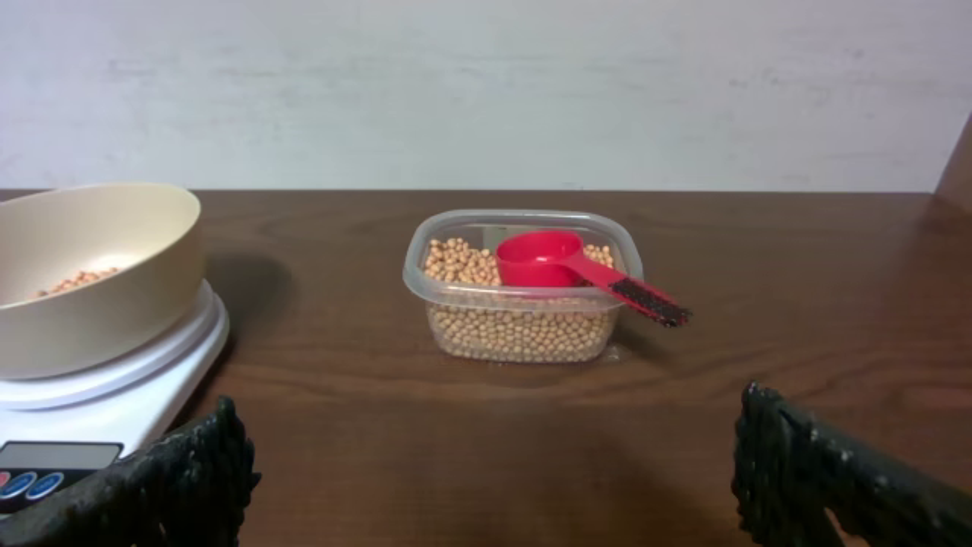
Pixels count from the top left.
fingertip-nearest of the white scale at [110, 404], the red plastic scoop: The red plastic scoop.
